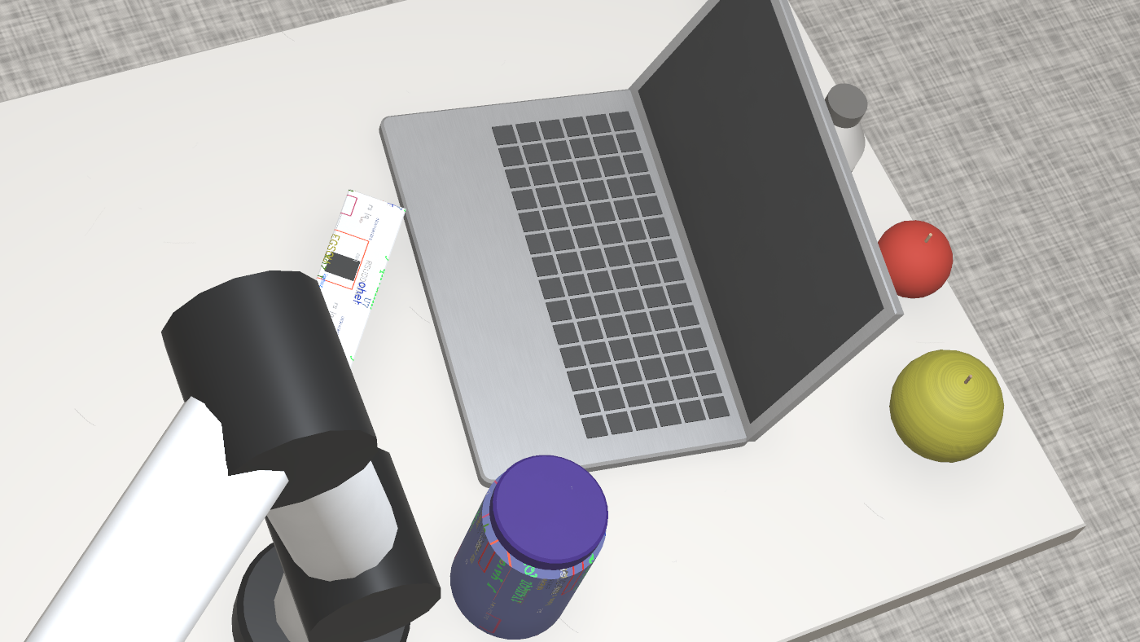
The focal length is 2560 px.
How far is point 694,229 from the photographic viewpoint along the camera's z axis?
190.6cm

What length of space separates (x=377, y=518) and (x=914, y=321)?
0.593 m

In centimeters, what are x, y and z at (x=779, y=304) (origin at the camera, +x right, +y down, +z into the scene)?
(14.9, -1.2, 182.1)

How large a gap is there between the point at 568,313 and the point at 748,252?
13.8 centimetres

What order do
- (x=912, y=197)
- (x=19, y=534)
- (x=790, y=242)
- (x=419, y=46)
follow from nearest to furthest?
(x=19, y=534)
(x=790, y=242)
(x=419, y=46)
(x=912, y=197)

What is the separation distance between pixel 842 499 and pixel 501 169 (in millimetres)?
352

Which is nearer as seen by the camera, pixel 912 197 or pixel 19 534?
pixel 19 534

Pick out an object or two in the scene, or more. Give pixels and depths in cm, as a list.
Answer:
- laptop (643, 251): 190.8 cm

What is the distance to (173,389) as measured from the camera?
1777 millimetres

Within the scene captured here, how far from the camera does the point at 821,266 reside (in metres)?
1.783

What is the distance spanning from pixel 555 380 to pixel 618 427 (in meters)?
0.057

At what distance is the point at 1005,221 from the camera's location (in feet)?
10.440

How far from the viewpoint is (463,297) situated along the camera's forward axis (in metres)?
1.854

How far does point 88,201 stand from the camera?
1832mm

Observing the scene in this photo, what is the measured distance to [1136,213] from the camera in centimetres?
323.7

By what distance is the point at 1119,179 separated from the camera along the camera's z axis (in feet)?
10.683

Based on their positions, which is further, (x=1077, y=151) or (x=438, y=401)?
(x=1077, y=151)

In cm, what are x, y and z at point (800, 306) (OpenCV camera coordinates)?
(16.2, -1.0, 180.1)
